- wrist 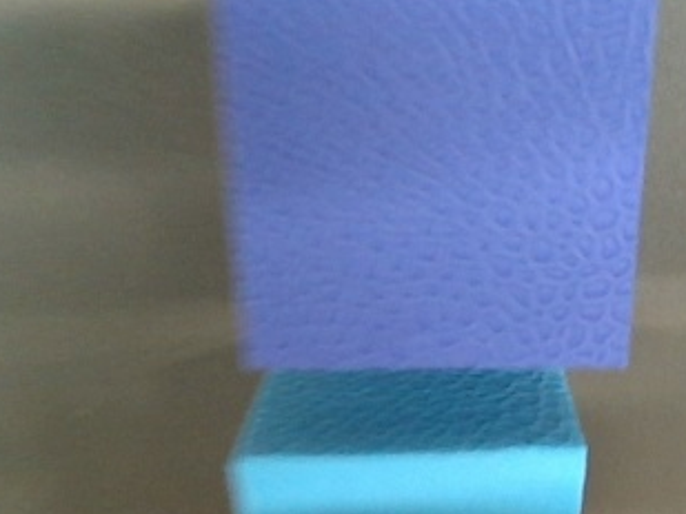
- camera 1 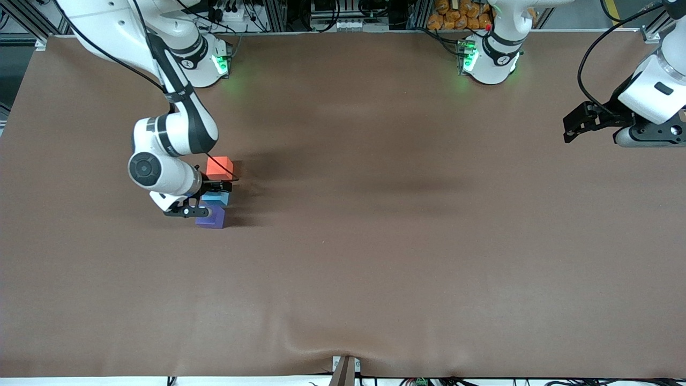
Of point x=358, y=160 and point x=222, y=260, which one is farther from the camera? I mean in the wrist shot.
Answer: Point x=222, y=260
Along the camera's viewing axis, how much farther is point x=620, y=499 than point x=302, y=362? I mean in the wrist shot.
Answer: Around 7.2 cm
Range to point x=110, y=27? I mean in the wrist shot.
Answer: Around 18.3 cm
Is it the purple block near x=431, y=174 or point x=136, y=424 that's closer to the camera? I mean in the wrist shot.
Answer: The purple block near x=431, y=174
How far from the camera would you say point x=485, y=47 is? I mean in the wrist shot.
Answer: Around 11.6 cm
